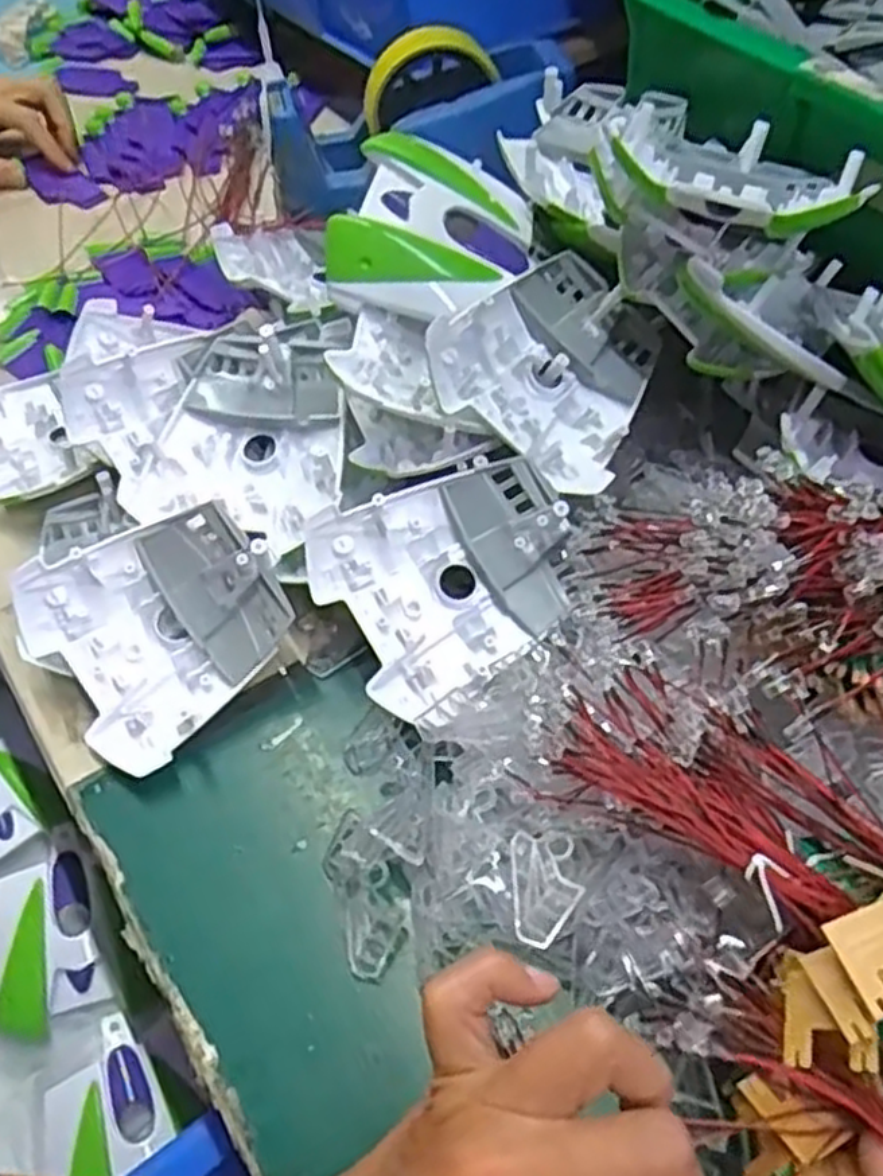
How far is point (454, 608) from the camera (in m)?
0.38
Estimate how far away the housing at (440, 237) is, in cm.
43.8
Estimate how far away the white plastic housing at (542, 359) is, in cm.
43.4
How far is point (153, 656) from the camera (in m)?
0.40
